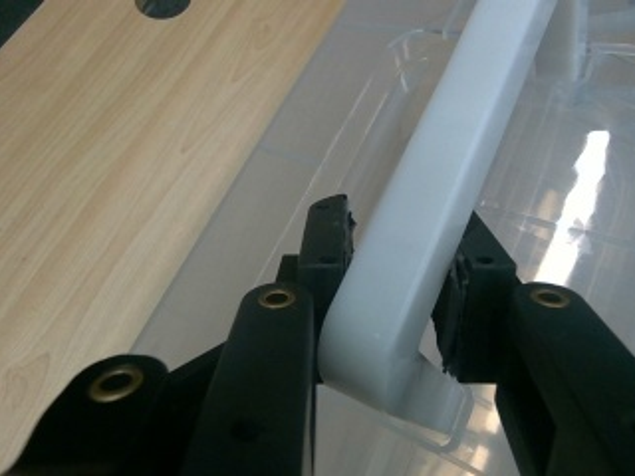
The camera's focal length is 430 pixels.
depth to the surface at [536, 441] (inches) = 2.6
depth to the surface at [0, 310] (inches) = 12.6
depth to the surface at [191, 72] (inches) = 14.7
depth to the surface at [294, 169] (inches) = 13.6
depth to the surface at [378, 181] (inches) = 13.5
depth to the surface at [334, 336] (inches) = 3.3
